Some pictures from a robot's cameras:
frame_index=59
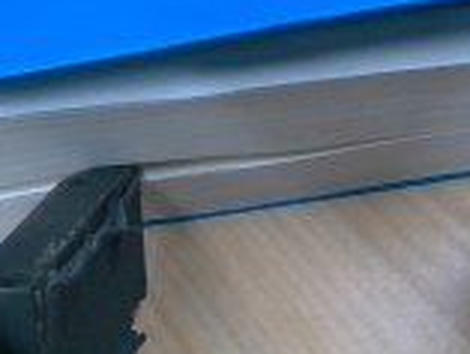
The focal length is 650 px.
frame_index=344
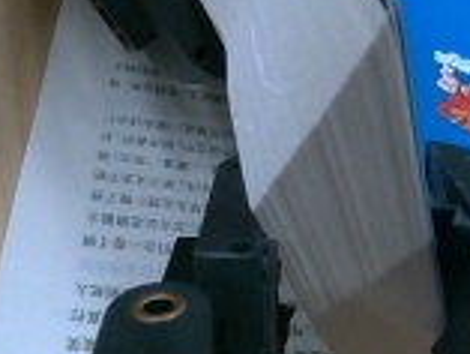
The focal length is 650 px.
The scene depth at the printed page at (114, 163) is 19.8 cm.
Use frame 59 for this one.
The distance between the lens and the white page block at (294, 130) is 9.8 cm.
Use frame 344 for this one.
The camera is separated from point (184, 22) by 14.6 cm.
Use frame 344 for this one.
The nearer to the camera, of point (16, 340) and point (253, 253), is point (253, 253).
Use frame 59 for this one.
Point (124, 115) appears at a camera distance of 7.7 cm.
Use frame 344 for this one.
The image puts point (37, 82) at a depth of 20.9 cm.
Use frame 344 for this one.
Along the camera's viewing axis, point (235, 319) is 7.6 cm out.
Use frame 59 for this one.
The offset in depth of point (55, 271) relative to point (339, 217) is -4.6 cm.
